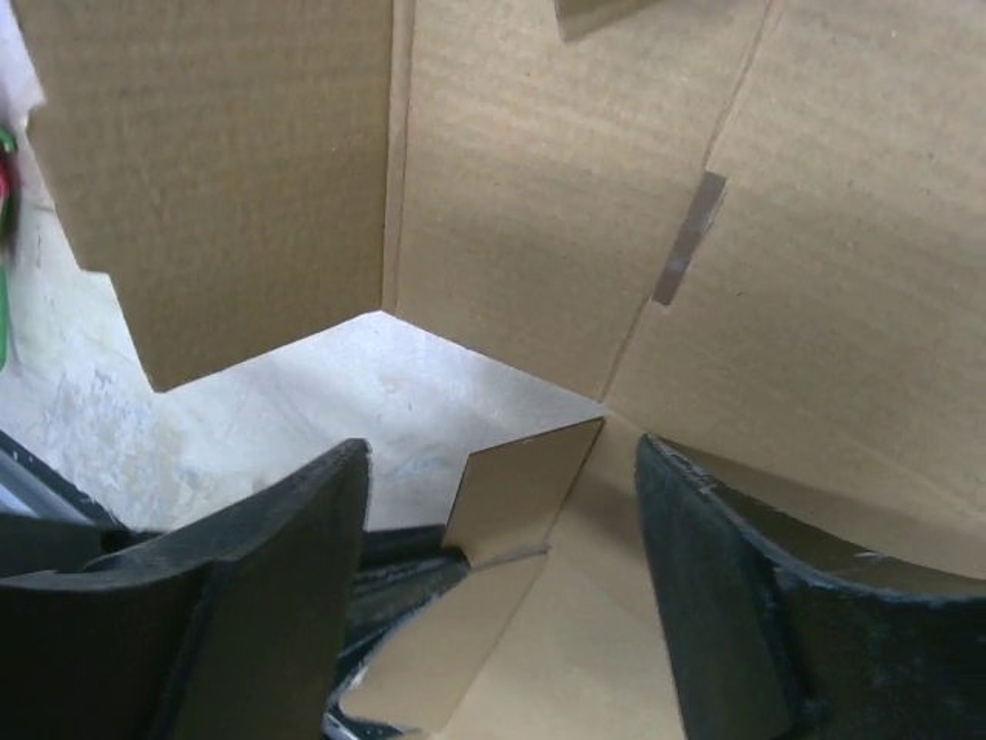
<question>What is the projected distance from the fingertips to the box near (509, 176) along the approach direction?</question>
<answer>The box near (509, 176) is 1.5 inches ahead.</answer>
